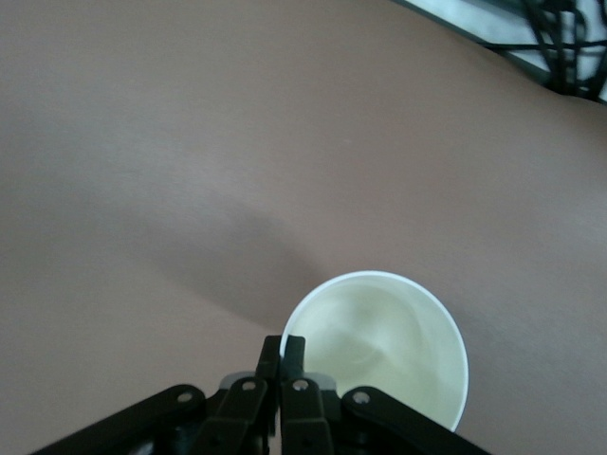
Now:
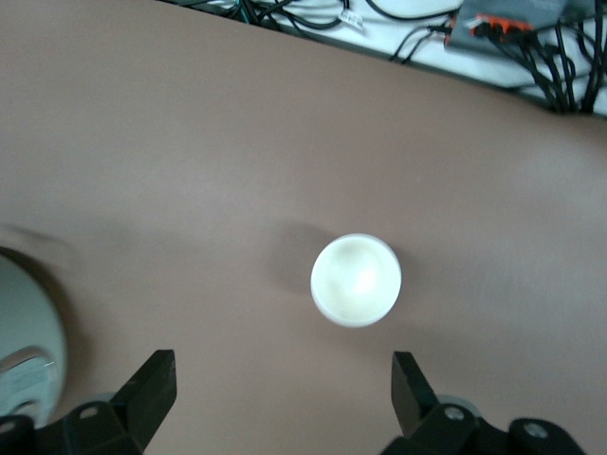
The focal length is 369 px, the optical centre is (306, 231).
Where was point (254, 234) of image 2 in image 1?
[112, 176]
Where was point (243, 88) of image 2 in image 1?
out of view
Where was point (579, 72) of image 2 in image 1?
[592, 39]
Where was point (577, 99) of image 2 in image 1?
[582, 77]
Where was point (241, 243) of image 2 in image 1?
[92, 184]
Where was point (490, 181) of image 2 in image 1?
[446, 166]
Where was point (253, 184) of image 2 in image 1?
[125, 107]
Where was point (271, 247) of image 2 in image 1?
[131, 198]
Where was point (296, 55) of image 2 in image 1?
out of view
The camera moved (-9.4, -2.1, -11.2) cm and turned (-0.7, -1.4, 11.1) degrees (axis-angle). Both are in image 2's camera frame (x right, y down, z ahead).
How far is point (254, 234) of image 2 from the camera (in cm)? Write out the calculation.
Match in image 1: (112, 176)
Lens distortion: small
Without the rotation = (112, 176) rotated by (0.7, 1.4, -11.1) degrees = (116, 209)
Disparity in x = 116 - 254 = -138 px
Pixels from centre = 116 - 306 = -190 px
Depth = (focal length × move right - pixels from centre × move ahead) / disparity = (369 × (-9.4) - (-190) × (-11.2)) / (-138) = (-3468.6 - 2128) / (-138) = -5596.6 / (-138) = 40.6 cm
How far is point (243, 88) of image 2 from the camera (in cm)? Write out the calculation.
Match in image 1: out of view, so can't triangulate
Depth ≈ 40.2 cm
